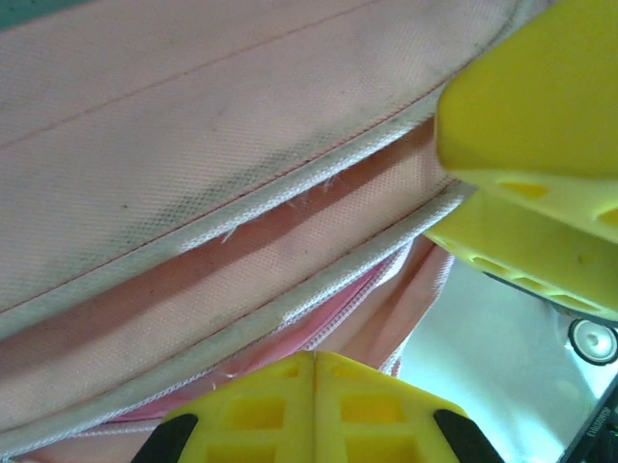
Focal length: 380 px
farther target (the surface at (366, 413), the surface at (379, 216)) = surface at (379, 216)
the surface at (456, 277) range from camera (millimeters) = 286
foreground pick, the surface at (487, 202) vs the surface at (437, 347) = surface at (487, 202)
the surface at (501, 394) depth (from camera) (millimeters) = 298
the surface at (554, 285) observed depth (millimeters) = 97
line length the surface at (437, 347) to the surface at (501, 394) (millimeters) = 84
